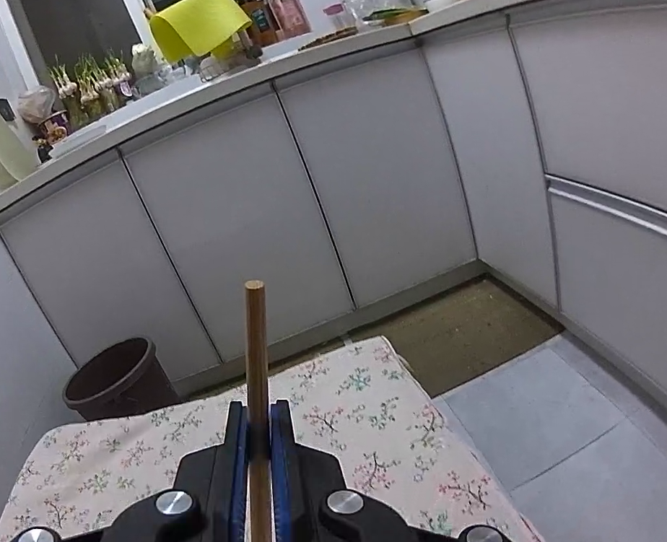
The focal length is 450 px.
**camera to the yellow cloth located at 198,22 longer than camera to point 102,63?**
nope

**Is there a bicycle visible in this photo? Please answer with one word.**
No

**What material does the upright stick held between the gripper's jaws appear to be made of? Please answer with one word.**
Wood

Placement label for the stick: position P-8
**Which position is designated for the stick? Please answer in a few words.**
Position P-8

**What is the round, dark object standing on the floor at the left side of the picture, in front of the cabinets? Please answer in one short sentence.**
It is a dark brown bin.

